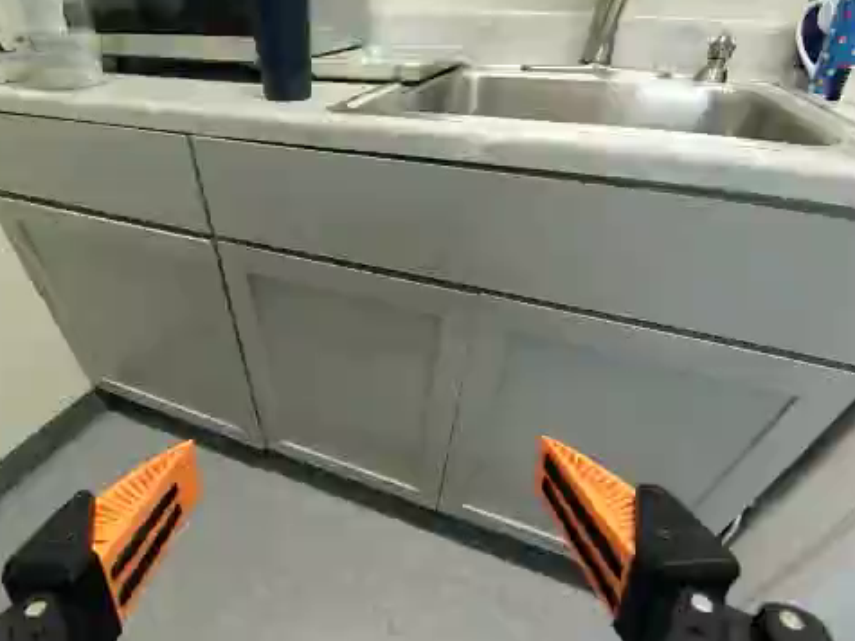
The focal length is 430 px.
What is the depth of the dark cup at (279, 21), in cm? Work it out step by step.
Real span ≈ 7.3 cm
Edges: (254, 22), (307, 20)
Span in the image = √((307 - 254)² + (22 - 20)²) = 53 px
Distance from the camera = focal length · real span / span in the image = 430 · 7.3 / 53 = 59.2 cm
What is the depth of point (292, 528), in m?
1.05
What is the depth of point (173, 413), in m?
1.16
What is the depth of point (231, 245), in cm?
73.2
